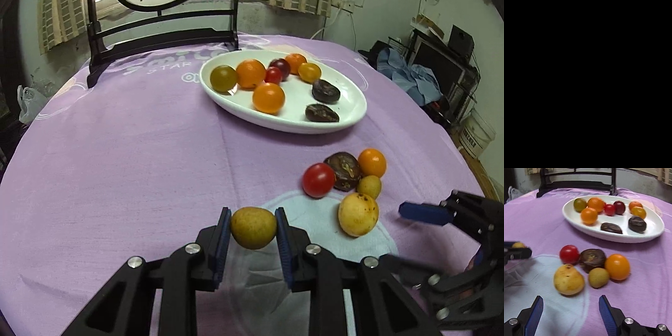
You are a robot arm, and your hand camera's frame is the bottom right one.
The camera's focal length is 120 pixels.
Any idea how far the dark fruit @ (593, 259) is from the yellow pear-like fruit @ (568, 280), in inches? Tell me briefly.
They're about 2.1 inches apart.
the small yellow-green fruit @ (599, 277) how wide
[inches] Tell me briefly.
Best guess: 1.1 inches.
Which is the more faraway one, the small yellow-green fruit @ (599, 277) or the dark fruit @ (593, 259)? Tell me briefly.
My answer is the dark fruit.
Compare the depth of the yellow pear-like fruit @ (568, 280) and the red tomato @ (569, 253); which is closer to the camera? Tell me briefly.
That would be the yellow pear-like fruit.
